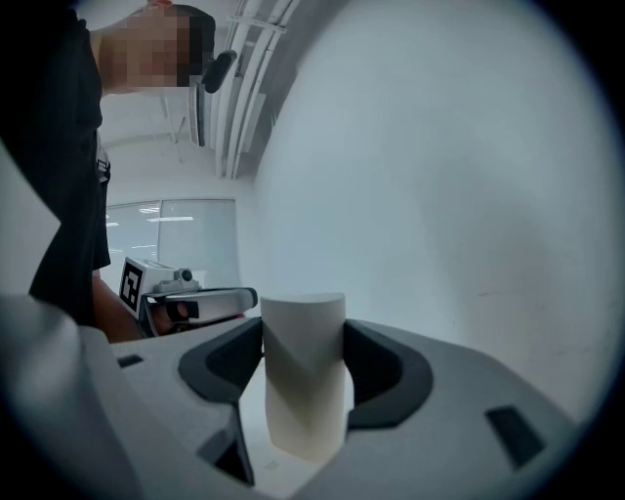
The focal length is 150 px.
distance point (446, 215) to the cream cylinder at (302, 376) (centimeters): 41.4
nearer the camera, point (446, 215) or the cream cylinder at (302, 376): cream cylinder at (302, 376)
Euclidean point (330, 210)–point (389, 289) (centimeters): 40.2
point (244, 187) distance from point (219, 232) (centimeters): 78.6
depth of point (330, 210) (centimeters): 64.2
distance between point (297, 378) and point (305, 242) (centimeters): 80.4
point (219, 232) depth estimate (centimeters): 179.0
